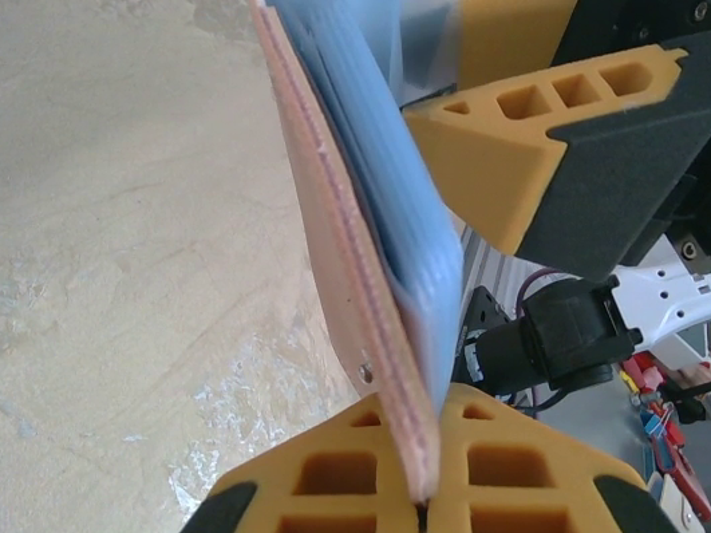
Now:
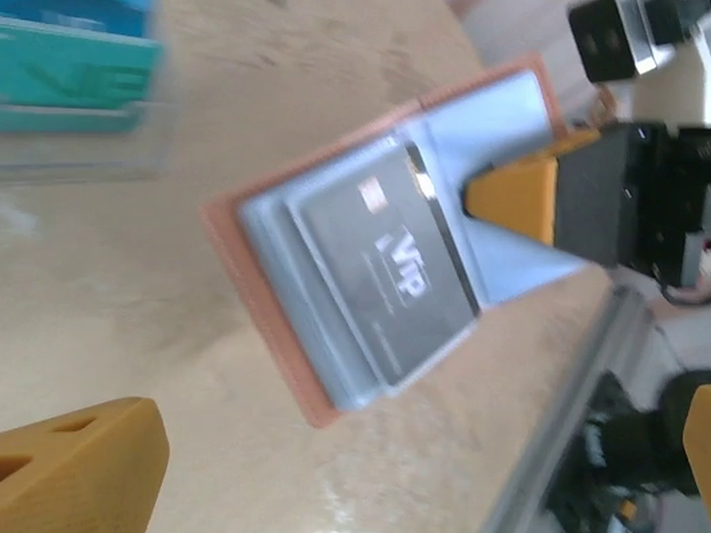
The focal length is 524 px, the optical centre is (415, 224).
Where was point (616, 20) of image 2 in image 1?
moved
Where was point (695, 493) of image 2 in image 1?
[567, 388]
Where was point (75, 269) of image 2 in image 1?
out of view
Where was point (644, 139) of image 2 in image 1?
moved
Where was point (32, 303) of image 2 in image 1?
out of view
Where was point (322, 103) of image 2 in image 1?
[102, 36]
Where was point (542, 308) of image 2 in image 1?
hidden
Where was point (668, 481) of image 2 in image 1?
[543, 382]
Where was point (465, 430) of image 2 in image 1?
[340, 384]
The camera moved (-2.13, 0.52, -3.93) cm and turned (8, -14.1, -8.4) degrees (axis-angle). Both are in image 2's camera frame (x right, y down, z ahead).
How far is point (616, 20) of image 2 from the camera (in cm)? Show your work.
Match in image 1: it moved, so can't triangulate
Depth by eye: about 22.6 cm
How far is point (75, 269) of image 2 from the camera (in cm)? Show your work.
Match in image 1: out of view, so can't triangulate
Depth by eye: about 24.9 cm
